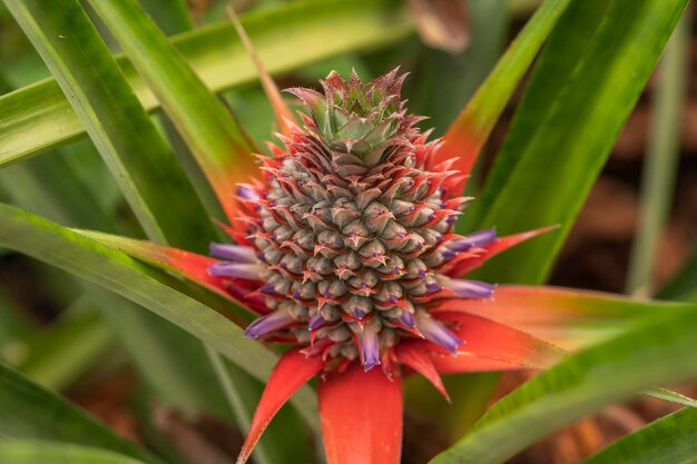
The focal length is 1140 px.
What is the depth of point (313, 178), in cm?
36.6
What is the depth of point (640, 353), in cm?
26.8
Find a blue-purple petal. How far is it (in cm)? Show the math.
Pixel: (268, 324)
Edge pixels: (245, 334), (290, 315)
Span in the image = √((290 - 245)² + (334 - 315)²) = 49 px
Actual span ≈ 1.6 cm
Distance = focal length · actual span / span in the image = 1140 · 1.6 / 49 = 37.2 cm
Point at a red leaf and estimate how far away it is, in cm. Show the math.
Pixel: (552, 312)
Edge pixels: (434, 307), (644, 314)
Span in the image = √((644 - 434)² + (314 - 307)²) = 210 px
Actual span ≈ 7.0 cm
Distance = focal length · actual span / span in the image = 1140 · 7.0 / 210 = 38.0 cm
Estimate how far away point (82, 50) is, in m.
0.364
